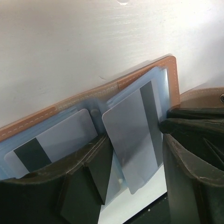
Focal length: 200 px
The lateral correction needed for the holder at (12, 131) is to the left.
